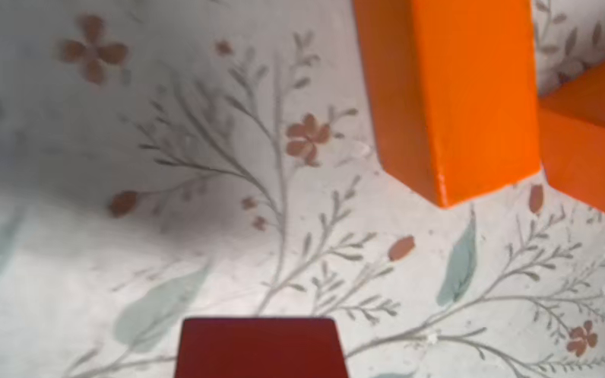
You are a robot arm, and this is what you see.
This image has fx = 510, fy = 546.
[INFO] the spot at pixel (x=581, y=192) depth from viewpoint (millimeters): 160
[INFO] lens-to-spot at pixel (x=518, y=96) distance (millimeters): 120
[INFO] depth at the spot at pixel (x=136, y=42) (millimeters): 112
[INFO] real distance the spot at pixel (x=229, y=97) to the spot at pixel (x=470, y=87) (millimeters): 56
